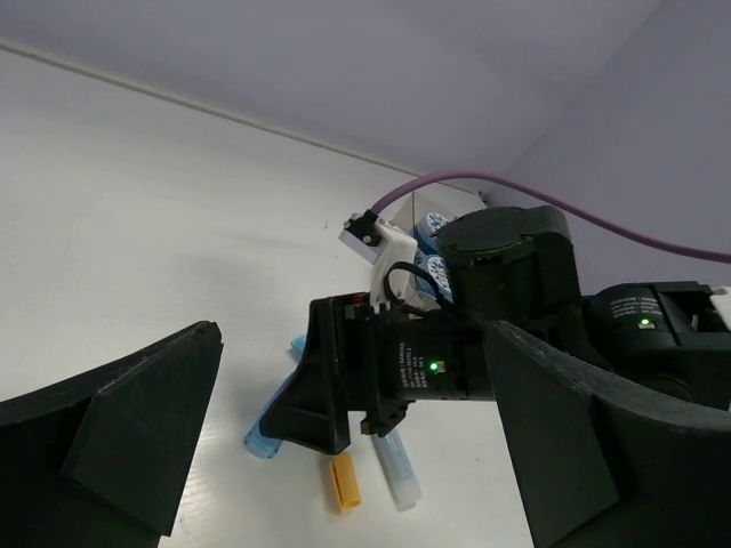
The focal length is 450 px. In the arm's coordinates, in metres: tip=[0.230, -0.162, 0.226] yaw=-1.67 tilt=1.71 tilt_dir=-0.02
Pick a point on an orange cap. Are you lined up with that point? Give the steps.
Orange cap: at (344, 483)
Where the gripper would land if it went straight down: (180, 537)
Offset right in the picture ≈ 0.105 m
Offset up in the picture ≈ 0.051 m
Picture right, in the arm's axes = (cos(yaw), sin(yaw)) = (cos(-1.67), sin(-1.67)) = (-0.099, -0.995)
Picture up, in the arm's axes = (-sin(yaw), cos(yaw)) = (0.995, -0.099)
Move = offset right × picture right + offset up × picture up = 0.105 × (-0.099, -0.995) + 0.051 × (0.995, -0.099) = (0.040, -0.110) m
New position = tip + move = (0.230, -0.162) + (0.040, -0.110) = (0.270, -0.272) m
Length of the move = √(0.040² + (-0.110)²) = 0.117 m
Lined up (within 0.02 m)? 0.117 ≥ 0.02, so no
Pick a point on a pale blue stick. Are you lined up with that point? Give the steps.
Pale blue stick: at (396, 470)
Where the gripper would land if it went straight down: (180, 537)
Offset right in the picture ≈ 0.160 m
Offset up in the picture ≈ 0.076 m
Picture right, in the arm's axes = (cos(yaw), sin(yaw)) = (cos(-1.67), sin(-1.67)) = (-0.099, -0.995)
Picture up, in the arm's axes = (-sin(yaw), cos(yaw)) = (0.995, -0.099)
Move = offset right × picture right + offset up × picture up = 0.160 × (-0.099, -0.995) + 0.076 × (0.995, -0.099) = (0.060, -0.167) m
New position = tip + move = (0.230, -0.162) + (0.060, -0.167) = (0.290, -0.329) m
Length of the move = √(0.060² + (-0.167)²) = 0.177 m
Lined up (within 0.02 m)? 0.177 ≥ 0.02, so no
